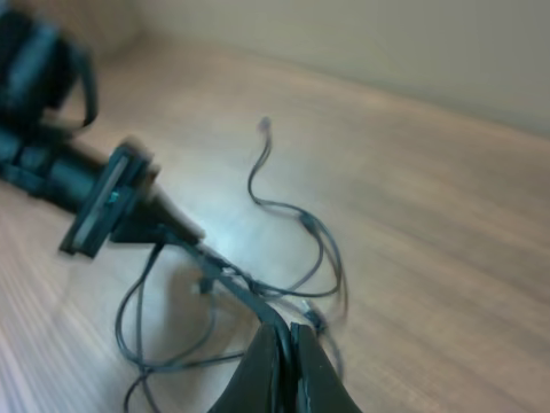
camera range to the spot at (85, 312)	16.8 inches
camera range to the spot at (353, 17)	21.6 inches
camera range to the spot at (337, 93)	24.2 inches
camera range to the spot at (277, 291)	15.7 inches
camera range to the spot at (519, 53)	17.1 inches
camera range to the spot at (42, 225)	21.0 inches
